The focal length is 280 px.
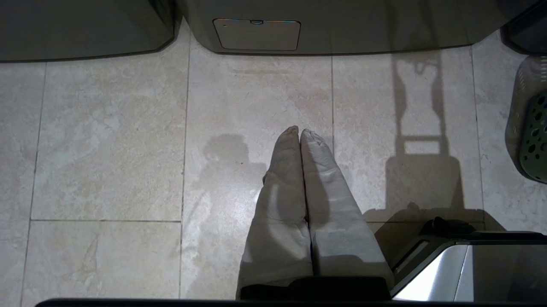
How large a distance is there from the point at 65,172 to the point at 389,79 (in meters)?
0.77

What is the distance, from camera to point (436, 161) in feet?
2.07

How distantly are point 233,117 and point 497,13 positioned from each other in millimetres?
551

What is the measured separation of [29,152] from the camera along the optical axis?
0.64 meters

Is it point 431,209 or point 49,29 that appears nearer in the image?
point 49,29

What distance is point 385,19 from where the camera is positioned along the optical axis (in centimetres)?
51.4

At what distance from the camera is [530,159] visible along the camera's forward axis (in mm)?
593

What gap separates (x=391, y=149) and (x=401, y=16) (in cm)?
27.2

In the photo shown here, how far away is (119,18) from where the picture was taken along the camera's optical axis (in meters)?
0.52

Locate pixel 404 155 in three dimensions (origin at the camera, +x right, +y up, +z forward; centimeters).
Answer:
(29.6, -0.1, 63.3)

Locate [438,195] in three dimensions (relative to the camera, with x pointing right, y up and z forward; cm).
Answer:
(36.8, -8.9, 62.3)

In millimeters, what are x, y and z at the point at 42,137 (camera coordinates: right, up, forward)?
(-525, 40, 641)

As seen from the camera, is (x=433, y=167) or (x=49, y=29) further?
(x=433, y=167)

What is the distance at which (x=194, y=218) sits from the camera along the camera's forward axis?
62.4 centimetres

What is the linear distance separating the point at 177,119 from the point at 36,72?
0.35 m

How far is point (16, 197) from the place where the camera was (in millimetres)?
636

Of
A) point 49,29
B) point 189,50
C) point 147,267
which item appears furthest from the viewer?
point 189,50

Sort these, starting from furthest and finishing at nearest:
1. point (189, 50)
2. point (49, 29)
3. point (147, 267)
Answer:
point (189, 50)
point (147, 267)
point (49, 29)

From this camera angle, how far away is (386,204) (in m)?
0.62

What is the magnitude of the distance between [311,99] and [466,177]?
39.0 cm

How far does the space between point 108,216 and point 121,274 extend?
13.1 cm

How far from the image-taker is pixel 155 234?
0.62m
